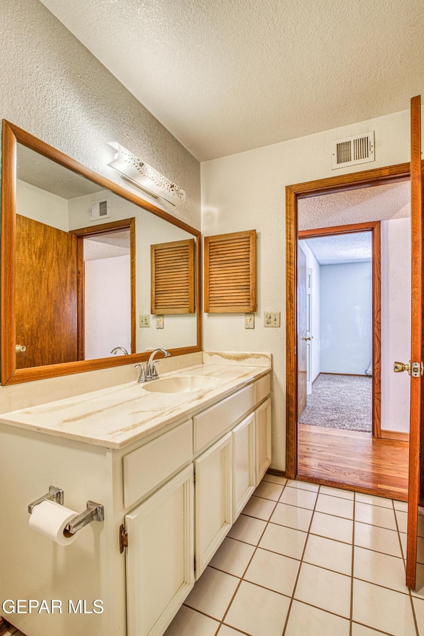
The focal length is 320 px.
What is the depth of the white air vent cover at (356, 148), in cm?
205.7
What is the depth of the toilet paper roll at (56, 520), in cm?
85.1
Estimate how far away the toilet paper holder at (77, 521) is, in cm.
86.7
